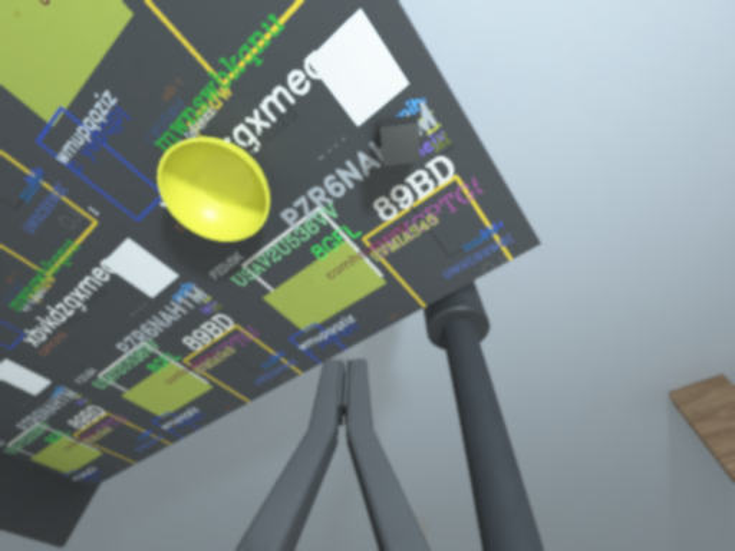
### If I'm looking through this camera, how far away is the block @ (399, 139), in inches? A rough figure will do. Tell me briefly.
Around 14 in.

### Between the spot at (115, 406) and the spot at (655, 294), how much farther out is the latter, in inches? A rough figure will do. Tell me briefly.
About 24 in.

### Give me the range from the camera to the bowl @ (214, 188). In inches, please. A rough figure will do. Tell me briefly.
It's roughly 16 in from the lens.

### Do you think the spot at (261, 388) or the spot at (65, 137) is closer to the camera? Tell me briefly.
Pretty sure it's the spot at (65, 137).

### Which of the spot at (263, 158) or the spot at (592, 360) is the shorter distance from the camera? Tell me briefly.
It's the spot at (263, 158).

